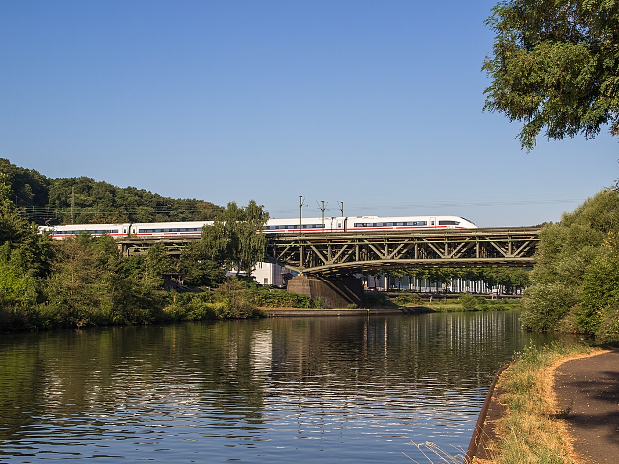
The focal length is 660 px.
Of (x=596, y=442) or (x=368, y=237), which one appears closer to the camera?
(x=596, y=442)

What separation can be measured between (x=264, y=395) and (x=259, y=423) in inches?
161

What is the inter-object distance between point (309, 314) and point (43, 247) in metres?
31.7

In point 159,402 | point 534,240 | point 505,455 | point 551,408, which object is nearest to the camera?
point 505,455

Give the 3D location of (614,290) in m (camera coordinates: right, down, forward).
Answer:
(15.93, 3.08, 34.32)

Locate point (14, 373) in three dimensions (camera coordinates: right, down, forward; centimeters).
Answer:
(-1099, 526, 2437)

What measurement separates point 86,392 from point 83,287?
30.5 metres

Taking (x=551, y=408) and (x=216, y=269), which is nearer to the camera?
(x=551, y=408)

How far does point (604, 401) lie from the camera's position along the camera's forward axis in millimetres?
14342

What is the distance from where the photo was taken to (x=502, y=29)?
18.3 meters

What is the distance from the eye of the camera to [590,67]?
14592 mm

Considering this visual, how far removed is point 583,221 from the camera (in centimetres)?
4323

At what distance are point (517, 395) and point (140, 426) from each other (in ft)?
29.9

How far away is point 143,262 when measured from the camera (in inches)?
2553

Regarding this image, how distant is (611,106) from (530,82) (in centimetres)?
205

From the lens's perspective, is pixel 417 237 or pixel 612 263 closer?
pixel 612 263

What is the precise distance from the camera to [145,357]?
30514 mm

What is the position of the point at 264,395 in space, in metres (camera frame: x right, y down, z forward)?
(-1.40, 5.15, 20.59)

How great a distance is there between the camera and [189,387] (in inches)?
865

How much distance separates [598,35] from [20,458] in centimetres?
1494

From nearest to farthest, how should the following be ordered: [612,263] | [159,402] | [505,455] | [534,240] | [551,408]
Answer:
[505,455] < [551,408] < [159,402] < [612,263] < [534,240]

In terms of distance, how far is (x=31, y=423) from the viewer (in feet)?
52.9

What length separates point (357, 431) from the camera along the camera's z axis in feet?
51.8
